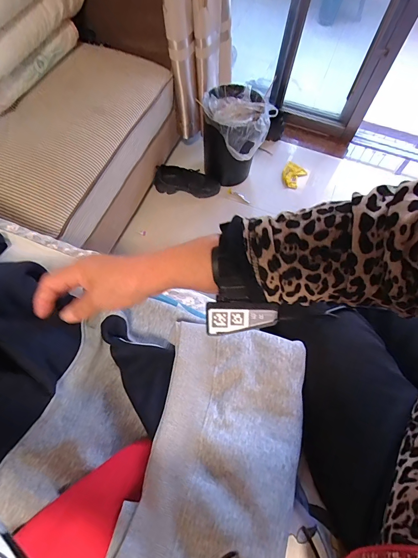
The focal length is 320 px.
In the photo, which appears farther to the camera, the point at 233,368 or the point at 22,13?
the point at 22,13

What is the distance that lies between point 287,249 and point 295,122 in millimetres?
1386

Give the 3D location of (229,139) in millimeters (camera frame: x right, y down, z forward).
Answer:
(70, -465, 1059)

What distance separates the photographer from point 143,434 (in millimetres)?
419

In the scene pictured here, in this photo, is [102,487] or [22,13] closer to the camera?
[102,487]

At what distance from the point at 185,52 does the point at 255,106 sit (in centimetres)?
28.1

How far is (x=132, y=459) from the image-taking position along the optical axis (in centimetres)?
39.3

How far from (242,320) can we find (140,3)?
1065mm

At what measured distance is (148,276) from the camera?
30.2cm

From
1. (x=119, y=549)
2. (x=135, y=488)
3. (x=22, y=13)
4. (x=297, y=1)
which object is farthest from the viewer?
(x=297, y=1)

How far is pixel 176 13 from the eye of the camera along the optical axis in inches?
35.96

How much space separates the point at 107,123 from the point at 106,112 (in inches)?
1.13

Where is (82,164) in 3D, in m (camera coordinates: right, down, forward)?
(-0.349, -0.316, 0.872)

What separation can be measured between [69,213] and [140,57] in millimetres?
621

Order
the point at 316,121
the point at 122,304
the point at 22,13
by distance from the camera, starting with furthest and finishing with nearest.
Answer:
the point at 316,121 → the point at 22,13 → the point at 122,304

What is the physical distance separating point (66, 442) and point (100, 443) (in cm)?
4.3

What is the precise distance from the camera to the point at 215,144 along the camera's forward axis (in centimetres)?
114.7

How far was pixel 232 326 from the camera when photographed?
0.30 metres

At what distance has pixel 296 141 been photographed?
59.16 inches

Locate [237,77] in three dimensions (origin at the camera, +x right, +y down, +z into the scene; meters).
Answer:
(0.159, -1.123, 1.766)

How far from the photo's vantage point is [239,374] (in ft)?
1.37

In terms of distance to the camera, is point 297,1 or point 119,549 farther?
point 297,1

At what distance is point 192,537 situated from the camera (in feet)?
1.12
